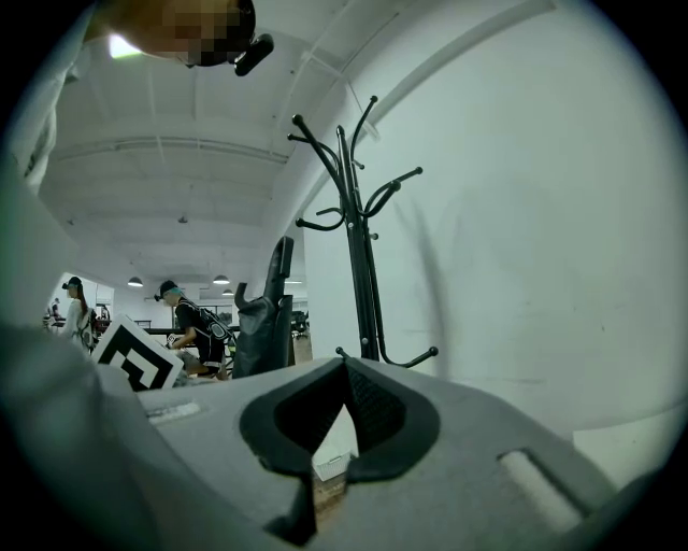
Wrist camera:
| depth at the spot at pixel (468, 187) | 40.4 cm |
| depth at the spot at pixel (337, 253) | 105.6 cm |
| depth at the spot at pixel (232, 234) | 389.9 cm |
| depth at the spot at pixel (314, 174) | 135.1 cm |
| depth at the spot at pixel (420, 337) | 53.8 cm |
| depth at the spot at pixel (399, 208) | 63.5 cm |
